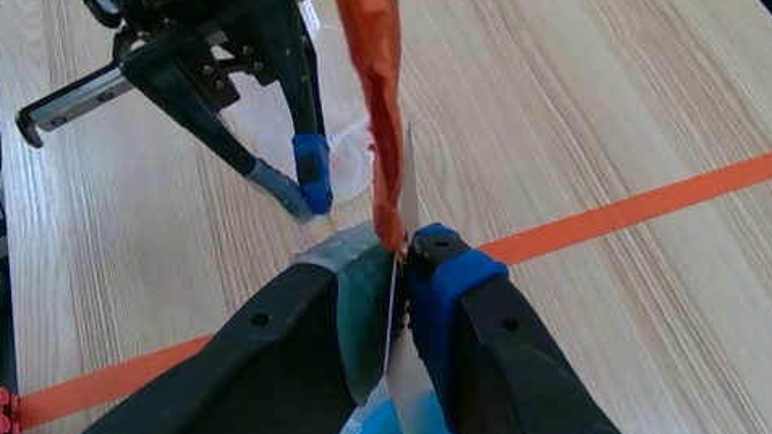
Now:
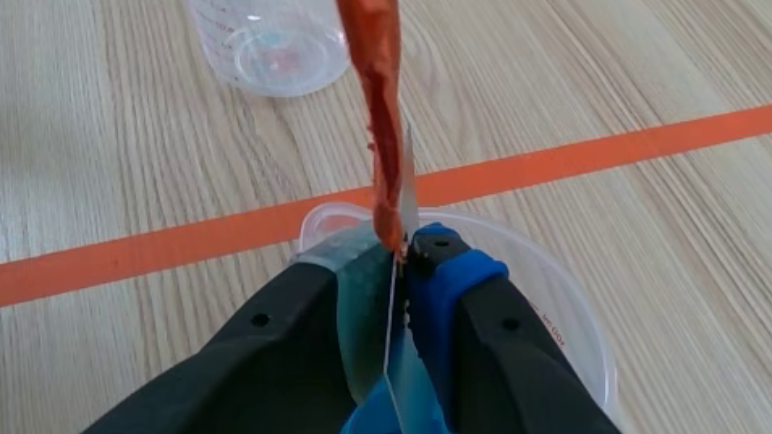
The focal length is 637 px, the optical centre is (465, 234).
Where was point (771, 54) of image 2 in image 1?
[734, 113]
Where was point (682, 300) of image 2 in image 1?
[631, 352]
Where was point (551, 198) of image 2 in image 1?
[533, 272]
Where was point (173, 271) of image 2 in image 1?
hidden
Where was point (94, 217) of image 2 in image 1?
[208, 313]
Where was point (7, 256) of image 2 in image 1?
[156, 346]
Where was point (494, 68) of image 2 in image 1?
[492, 156]
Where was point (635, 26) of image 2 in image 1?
[614, 99]
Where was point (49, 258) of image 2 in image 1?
[183, 346]
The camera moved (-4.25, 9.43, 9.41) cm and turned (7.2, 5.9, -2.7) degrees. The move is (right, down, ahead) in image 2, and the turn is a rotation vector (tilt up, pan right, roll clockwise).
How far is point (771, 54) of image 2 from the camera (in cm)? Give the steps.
Match in image 1: (734, 113)
Lens distortion: small
Corrected for the turn = (734, 113) rotated by (-7.2, -5.9, 2.7) degrees = (660, 208)
Disparity in y = 208 - 54 = 154 px
Pixels from centre = 208 - 234 = -26 px
Depth = (focal length × move down - pixels from centre × move ahead) / disparity = (637 × 9.43 - (-26) × 9.41) / 154 = (6006.91 - (-244.66)) / 154 = 6251.57 / 154 = 40.6 cm
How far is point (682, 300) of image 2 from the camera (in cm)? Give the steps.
Match in image 1: (631, 352)
Lens distortion: small
Corrected for the turn = (631, 352) rotated by (-7.2, -5.9, 2.7) degrees = (559, 440)
Disparity in y = 440 - 300 = 140 px
Pixels from centre = 440 - 234 = 206 px
Depth = (focal length × move down - pixels from centre × move ahead) / disparity = (637 × 9.43 - 206 × 9.41) / 140 = (6006.91 - 1938.46) / 140 = 4068.45 / 140 = 29.1 cm
